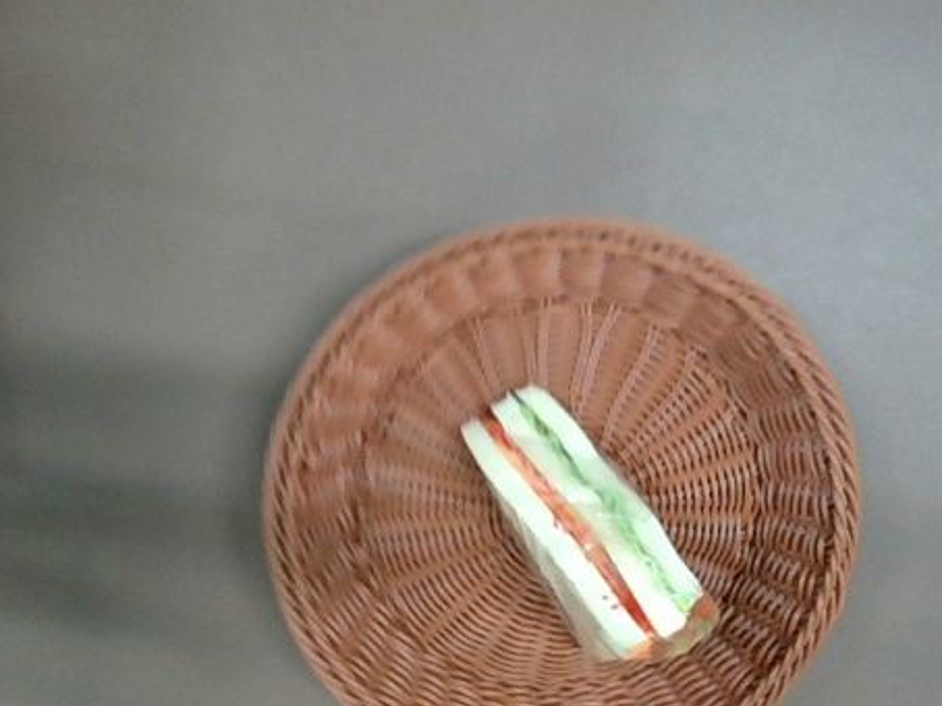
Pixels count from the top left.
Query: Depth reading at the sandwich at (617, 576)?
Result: 13.2 in
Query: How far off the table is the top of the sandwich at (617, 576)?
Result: 5.3 in
